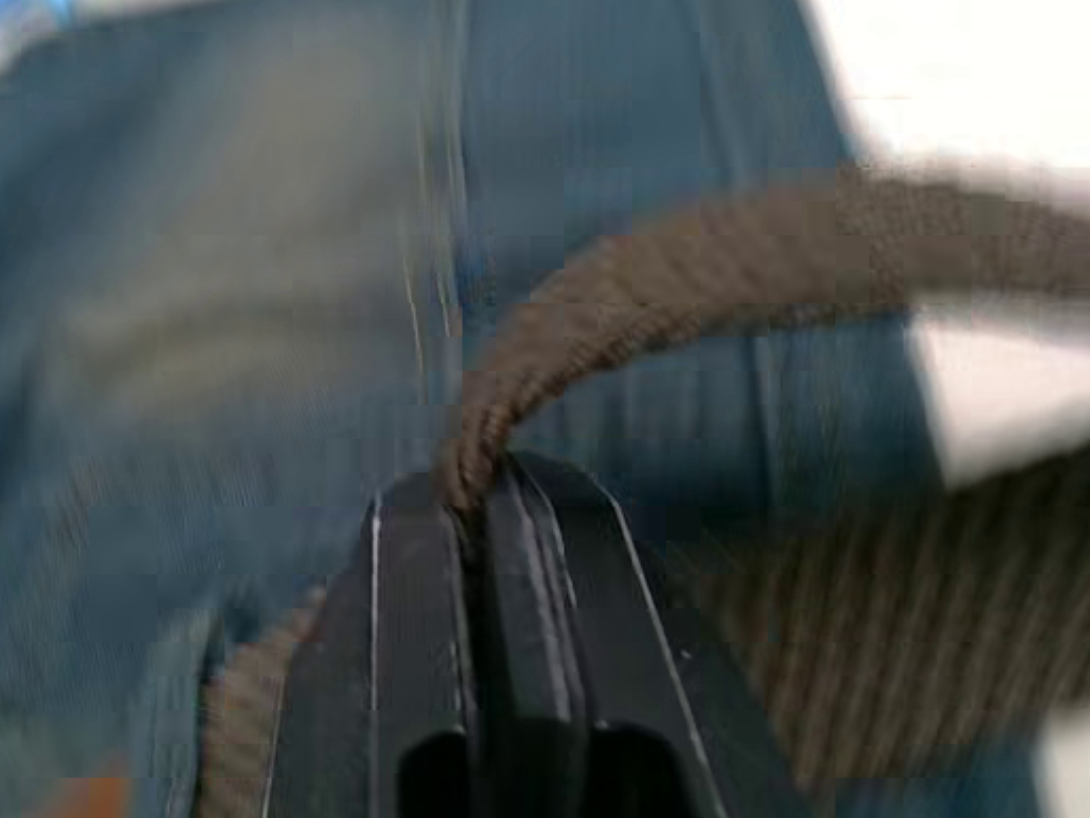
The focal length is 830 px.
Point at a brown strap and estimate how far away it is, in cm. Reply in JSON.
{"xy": [683, 282], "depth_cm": 7.5}
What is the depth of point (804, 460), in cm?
13.2
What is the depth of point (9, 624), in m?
0.174
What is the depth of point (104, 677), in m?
0.159
